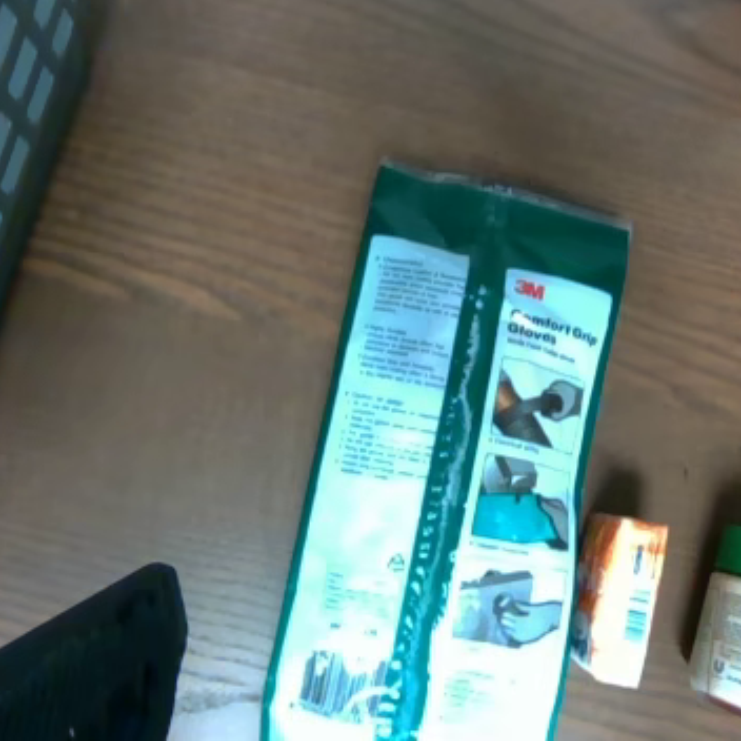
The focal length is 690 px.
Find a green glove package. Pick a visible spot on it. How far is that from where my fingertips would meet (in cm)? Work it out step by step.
Where the fingertips would meet: at (459, 605), depth: about 9.5 cm
Green glove package: at (422, 647), depth: about 31.1 cm
Forward = object depth - fingertip depth = 31.1 - 9.5 = 21.6 cm
Right of the fingertips: about -1.9 cm
Down from the fingertips: about 9.6 cm
Straight-line distance = sqrt(forward^2 + right^2 + down^2) = sqrt(21.6^2 + (-1.9)^2 + 9.6^2) = 23.7 cm
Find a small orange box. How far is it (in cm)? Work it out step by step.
Pixel: (622, 539)
Edges: (599, 680), (629, 518)
Apparent span = sqrt((629 - 599)^2 + (680 - 518)^2) = 165 px
True span: about 7.5 cm
Distance from the camera = focal length * true span / apparent span = 690 * 7.5 / 165 = 31.4 cm
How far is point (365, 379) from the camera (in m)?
0.326
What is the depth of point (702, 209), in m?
0.412
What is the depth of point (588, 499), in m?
0.375
